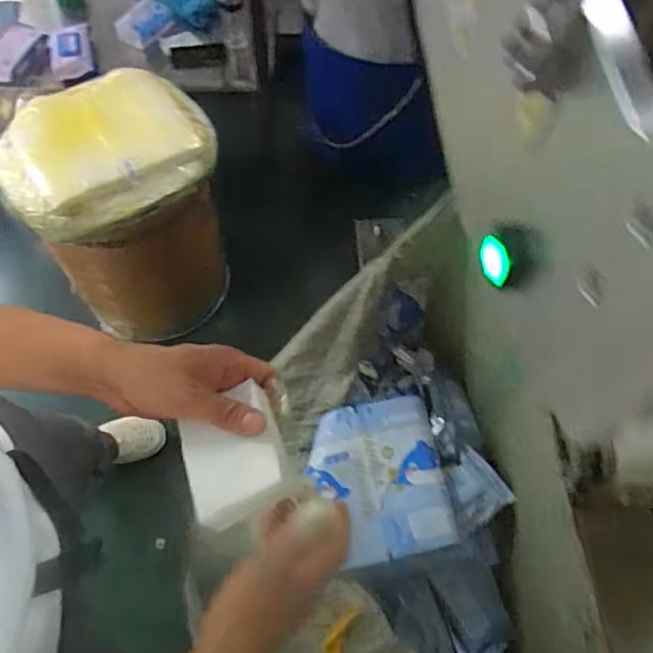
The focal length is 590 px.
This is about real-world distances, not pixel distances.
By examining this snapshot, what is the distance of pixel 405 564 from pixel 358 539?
0.067 meters

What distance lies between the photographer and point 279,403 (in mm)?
492

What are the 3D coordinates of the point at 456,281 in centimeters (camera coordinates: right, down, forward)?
(18.3, -6.3, 82.4)

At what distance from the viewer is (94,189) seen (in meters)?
1.093

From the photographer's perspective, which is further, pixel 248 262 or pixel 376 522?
pixel 248 262

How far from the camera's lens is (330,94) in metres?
1.624

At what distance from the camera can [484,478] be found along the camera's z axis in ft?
2.404

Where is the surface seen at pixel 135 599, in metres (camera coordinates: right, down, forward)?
(-0.434, 0.623, 1.334)

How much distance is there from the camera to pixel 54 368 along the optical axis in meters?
0.458

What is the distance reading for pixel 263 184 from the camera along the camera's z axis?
1747 mm

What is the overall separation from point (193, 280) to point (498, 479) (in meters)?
0.925

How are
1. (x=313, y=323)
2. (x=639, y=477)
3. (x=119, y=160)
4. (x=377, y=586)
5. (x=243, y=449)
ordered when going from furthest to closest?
(x=119, y=160)
(x=313, y=323)
(x=377, y=586)
(x=639, y=477)
(x=243, y=449)

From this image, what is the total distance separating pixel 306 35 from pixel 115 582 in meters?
1.430

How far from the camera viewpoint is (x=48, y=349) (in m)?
0.454

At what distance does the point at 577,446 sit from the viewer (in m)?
0.576

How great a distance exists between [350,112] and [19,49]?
34.97 inches

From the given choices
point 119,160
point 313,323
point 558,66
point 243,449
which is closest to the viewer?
point 558,66

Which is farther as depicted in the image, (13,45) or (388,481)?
(13,45)

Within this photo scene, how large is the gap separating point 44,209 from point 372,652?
0.921 metres

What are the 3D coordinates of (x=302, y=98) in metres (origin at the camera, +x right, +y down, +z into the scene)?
(-0.068, -0.651, 1.672)

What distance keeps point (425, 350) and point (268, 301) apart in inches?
37.03

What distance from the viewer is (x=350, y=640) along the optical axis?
2.028 feet

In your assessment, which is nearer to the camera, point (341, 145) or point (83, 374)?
point (83, 374)
